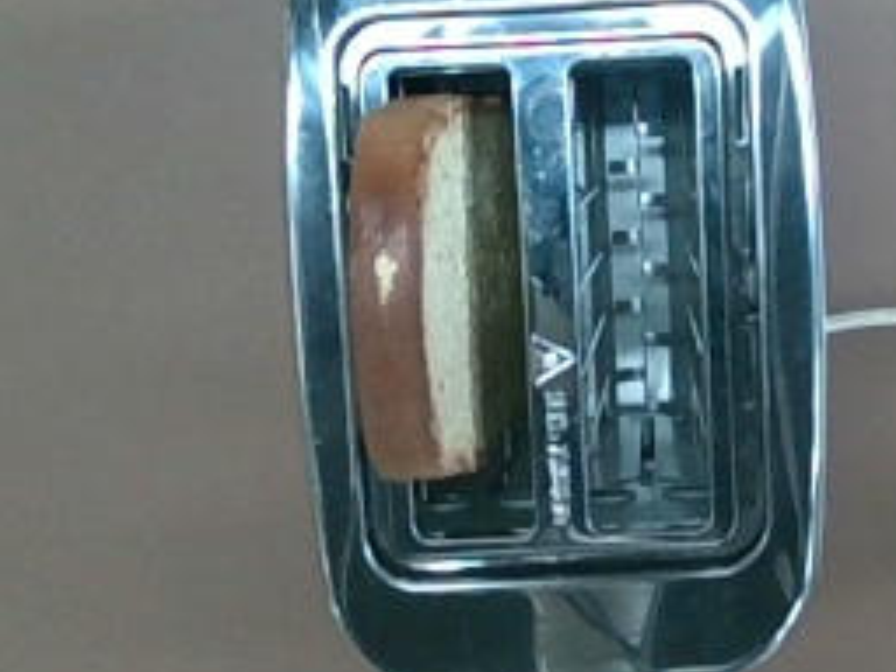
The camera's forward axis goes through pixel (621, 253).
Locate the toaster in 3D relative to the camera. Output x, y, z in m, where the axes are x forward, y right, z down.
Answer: 0.401, 0.001, 0.091
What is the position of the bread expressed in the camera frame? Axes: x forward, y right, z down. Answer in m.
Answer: 0.359, -0.048, 0.026
